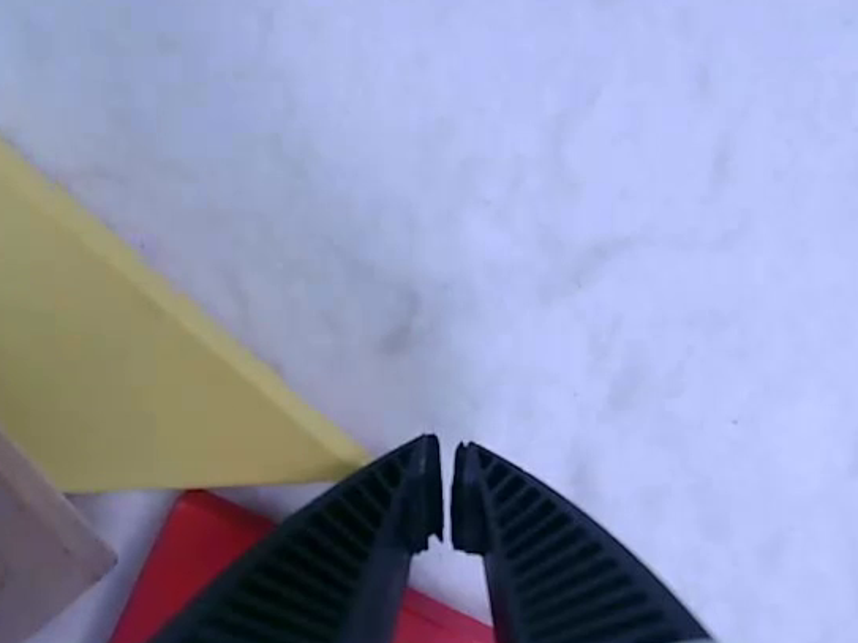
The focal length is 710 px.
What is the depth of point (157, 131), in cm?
12.7
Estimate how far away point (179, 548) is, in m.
0.134
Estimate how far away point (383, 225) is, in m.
0.130
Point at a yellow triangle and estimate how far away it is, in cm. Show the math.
Location: (109, 379)
Opposite edges: (20, 446), (163, 282)
Apparent span = √((163 − 20)² + (446 − 282)²) = 218 px
Physical span ≈ 3.9 cm
Distance = focal length × physical span / apparent span = 710 × 3.9 / 218 = 12.7 cm
